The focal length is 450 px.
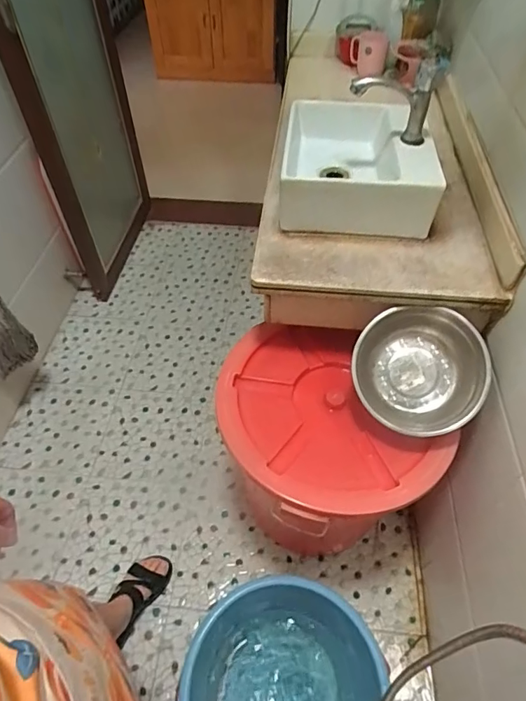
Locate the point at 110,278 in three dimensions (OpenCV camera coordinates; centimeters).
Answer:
(-58.1, -27.4, 171.7)

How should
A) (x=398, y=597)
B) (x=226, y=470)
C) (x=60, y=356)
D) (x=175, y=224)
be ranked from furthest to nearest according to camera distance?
1. (x=175, y=224)
2. (x=60, y=356)
3. (x=226, y=470)
4. (x=398, y=597)

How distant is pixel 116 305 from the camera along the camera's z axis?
1.678 metres

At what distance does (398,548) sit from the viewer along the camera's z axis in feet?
3.826

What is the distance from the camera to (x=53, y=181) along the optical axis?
1382 mm

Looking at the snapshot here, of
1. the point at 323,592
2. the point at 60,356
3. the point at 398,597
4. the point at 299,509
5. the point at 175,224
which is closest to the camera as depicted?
the point at 299,509

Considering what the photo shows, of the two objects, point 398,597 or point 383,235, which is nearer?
point 383,235

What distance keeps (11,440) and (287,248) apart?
40.91 inches

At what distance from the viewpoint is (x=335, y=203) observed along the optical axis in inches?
32.31

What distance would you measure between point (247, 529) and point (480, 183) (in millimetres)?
984

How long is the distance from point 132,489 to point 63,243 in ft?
2.861

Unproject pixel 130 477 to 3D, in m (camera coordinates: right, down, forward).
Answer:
(-0.376, 0.361, 1.283)

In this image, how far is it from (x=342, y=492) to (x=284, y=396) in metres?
0.227

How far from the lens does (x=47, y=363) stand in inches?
58.82

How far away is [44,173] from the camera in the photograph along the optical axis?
134.1cm

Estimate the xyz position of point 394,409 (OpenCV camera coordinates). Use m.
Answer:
(0.242, 0.108, 0.828)

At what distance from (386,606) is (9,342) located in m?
1.158

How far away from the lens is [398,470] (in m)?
0.797

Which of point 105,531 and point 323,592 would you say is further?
point 105,531

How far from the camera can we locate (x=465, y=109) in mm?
1110

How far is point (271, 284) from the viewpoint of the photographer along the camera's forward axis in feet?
2.620

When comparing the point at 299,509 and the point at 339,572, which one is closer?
the point at 299,509

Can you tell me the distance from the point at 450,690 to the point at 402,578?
233 mm
